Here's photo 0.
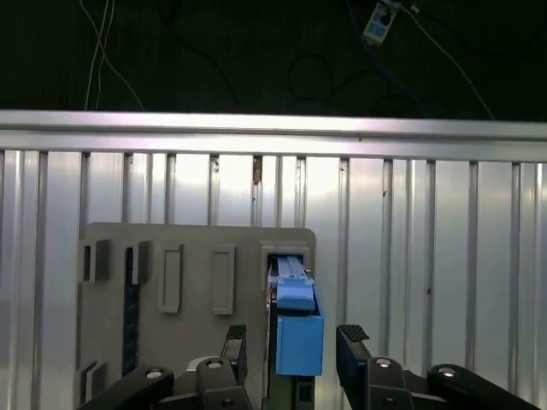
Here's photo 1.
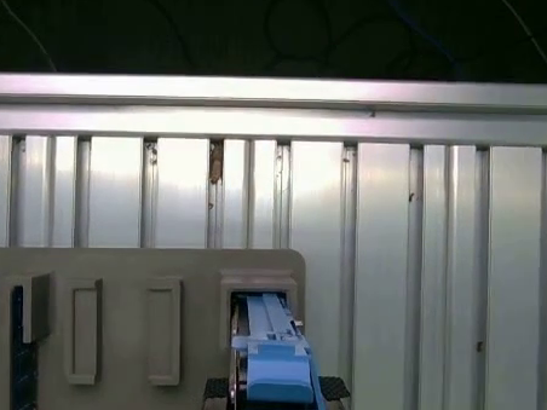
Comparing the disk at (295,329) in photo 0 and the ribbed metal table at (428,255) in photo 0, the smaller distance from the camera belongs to the disk.
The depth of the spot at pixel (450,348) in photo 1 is 290 mm.
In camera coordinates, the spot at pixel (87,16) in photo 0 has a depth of 1154 mm.
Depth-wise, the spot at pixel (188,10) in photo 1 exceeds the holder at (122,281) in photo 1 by 844 mm.
